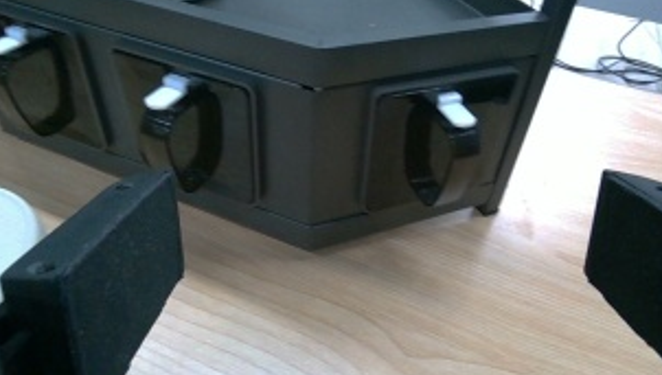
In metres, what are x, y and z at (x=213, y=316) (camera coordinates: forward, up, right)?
(0.239, -0.063, -0.057)

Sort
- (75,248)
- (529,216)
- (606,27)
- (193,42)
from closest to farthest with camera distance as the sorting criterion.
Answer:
1. (75,248)
2. (193,42)
3. (529,216)
4. (606,27)

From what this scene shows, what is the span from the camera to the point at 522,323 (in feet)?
0.783

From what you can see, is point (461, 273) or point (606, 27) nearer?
point (461, 273)

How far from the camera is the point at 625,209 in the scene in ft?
0.282

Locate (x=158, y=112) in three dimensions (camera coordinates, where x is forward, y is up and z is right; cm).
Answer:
(19.6, 3.1, -7.1)

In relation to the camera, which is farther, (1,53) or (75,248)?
(1,53)

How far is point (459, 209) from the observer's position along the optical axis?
0.923ft

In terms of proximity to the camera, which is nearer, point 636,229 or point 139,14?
point 636,229

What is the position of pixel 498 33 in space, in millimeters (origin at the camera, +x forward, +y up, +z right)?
(193, 64, 70)

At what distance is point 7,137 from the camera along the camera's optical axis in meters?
0.334

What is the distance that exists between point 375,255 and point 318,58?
0.432ft

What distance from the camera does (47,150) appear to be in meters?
0.320

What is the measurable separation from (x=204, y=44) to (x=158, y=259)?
0.431 feet

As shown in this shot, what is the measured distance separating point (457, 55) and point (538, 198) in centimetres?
15.0

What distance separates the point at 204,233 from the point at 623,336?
225mm

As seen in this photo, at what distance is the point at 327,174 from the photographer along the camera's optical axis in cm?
21.5

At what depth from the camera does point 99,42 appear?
0.741 ft

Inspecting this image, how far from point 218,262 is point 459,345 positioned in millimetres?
131

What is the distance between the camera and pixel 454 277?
0.258 m

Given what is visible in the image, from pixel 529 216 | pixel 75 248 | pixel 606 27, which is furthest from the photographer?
pixel 606 27

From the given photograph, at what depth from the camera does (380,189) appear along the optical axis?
0.228 meters

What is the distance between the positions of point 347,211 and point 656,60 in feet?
7.512
